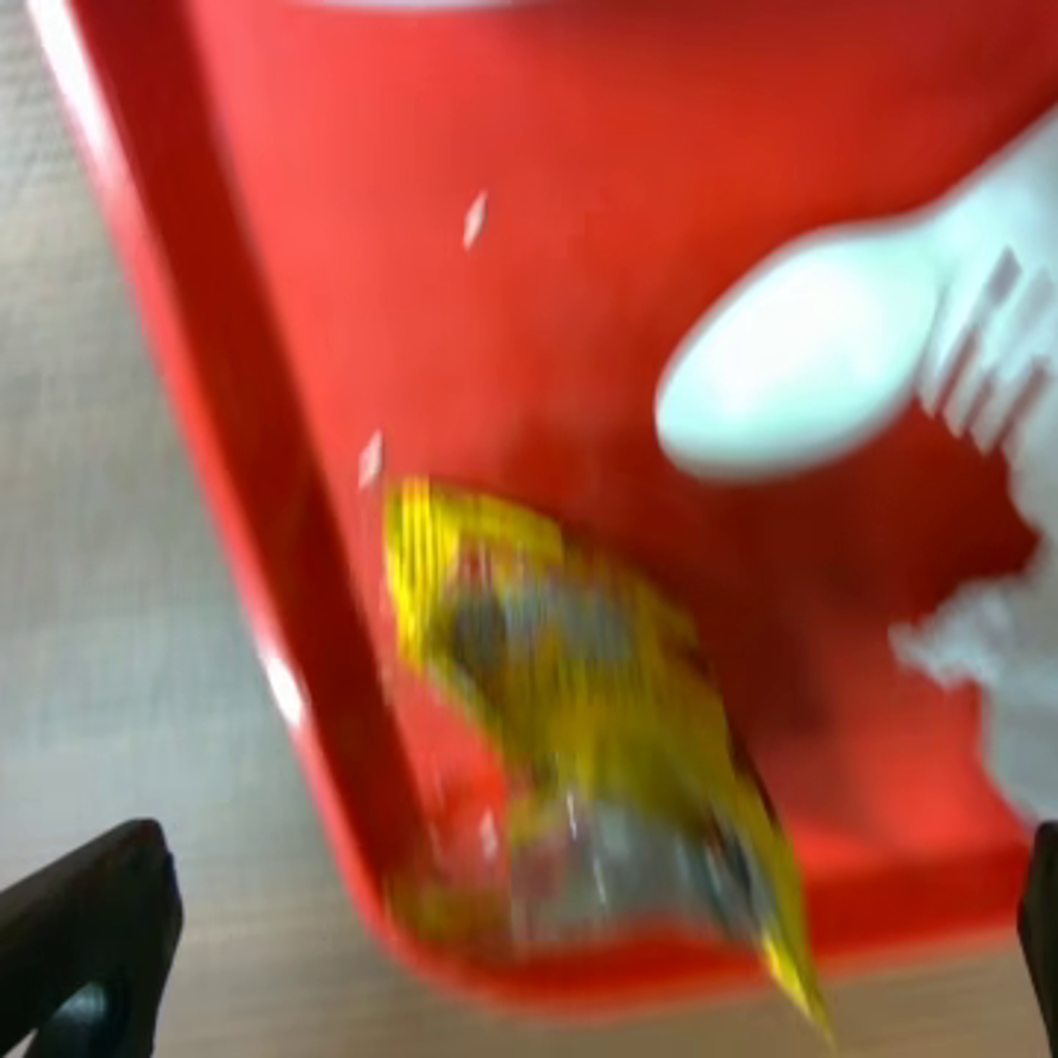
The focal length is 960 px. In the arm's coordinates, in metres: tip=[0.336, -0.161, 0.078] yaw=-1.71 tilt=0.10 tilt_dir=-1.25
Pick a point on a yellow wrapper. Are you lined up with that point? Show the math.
Yellow wrapper: at (601, 724)
Where the gripper would land: (565, 565)
Gap right in the image ≈ 0.004 m
Gap up in the image ≈ -0.016 m
Image right, in the arm's axes = (cos(yaw), sin(yaw)) = (cos(-1.71), sin(-1.71)) = (-0.139, -0.990)
Image up, in the arm's axes = (-sin(yaw), cos(yaw)) = (0.990, -0.139)
Move = gap right * image right + gap up * image up = 0.004 * (-0.139, -0.990) + (-0.016) * (0.990, -0.139) = (-0.016, -0.002) m
Goal = tip + move = (0.336, -0.161) + (-0.016, -0.002) = (0.320, -0.163) m
Distance to move = sqrt((-0.016)^2 + (-0.002)^2) = 0.016 m
Lined up (within 0.02 m)? 0.016 < 0.02, so yes
